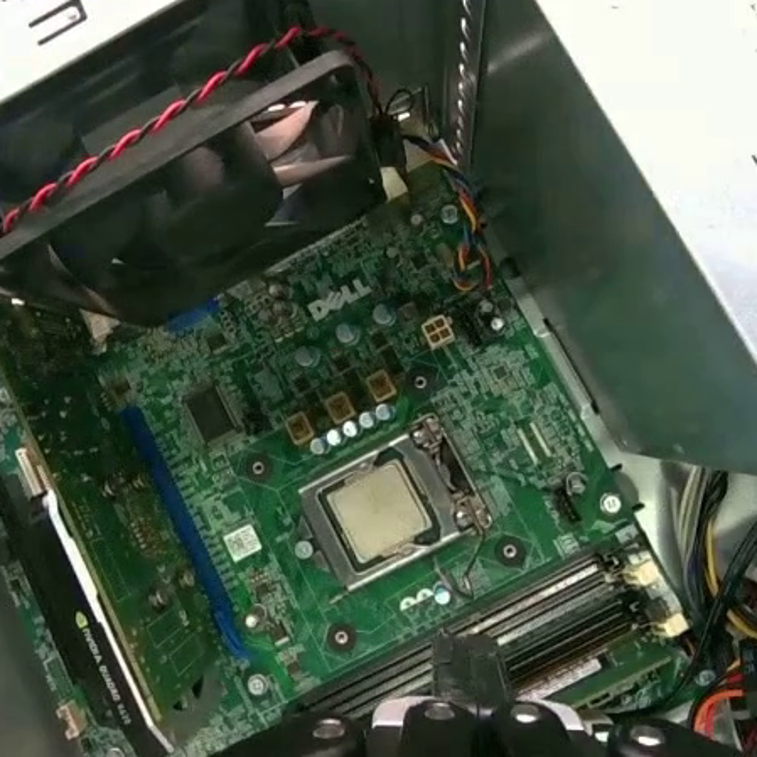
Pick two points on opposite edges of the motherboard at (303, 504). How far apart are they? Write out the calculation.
True size ≈ 24.5 cm
Endpoints: (12, 592), (580, 422)
Size in the image = sqrt((580 - 12)^2 + (592 - 422)^2) = 593 px
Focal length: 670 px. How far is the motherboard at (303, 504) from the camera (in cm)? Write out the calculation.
Distance from the camera = focal length * true size / size in the image = 670 * 24.5 / 593 = 27.7 cm
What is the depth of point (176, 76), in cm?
13.5
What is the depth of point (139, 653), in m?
0.202
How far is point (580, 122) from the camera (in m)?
0.147
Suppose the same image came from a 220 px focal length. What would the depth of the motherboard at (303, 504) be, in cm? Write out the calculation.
Distance from the camera = focal length * true size / size in the image = 220 * 24.5 / 593 = 9.1 cm
